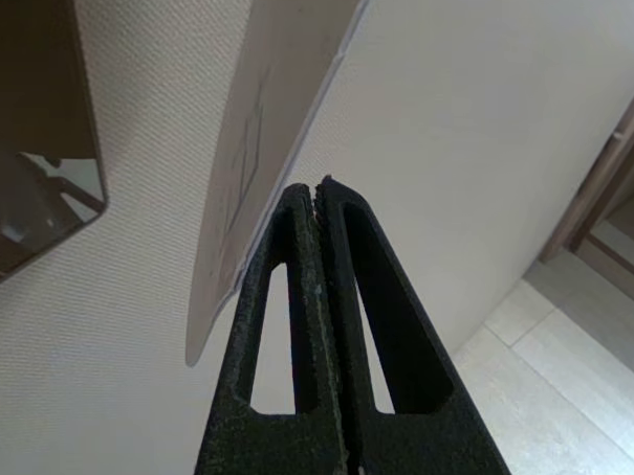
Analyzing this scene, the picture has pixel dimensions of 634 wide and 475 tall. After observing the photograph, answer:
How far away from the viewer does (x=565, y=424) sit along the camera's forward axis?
44.37 inches

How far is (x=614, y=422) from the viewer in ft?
3.740

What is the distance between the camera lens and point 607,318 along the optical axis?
4.071ft

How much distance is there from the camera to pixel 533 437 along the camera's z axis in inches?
43.51

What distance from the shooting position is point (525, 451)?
1.089 m

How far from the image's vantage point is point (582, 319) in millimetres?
1230
